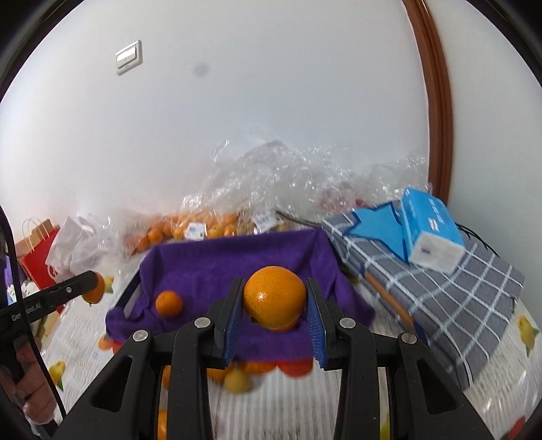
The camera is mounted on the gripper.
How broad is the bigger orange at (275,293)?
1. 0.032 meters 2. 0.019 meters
1. 0.032 meters
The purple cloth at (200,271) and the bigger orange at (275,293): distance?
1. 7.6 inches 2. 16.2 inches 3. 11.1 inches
3. 11.1 inches
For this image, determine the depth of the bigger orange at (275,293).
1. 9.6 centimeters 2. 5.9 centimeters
1. 9.6 centimeters
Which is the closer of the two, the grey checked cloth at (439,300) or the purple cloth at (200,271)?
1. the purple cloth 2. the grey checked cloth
2. the grey checked cloth
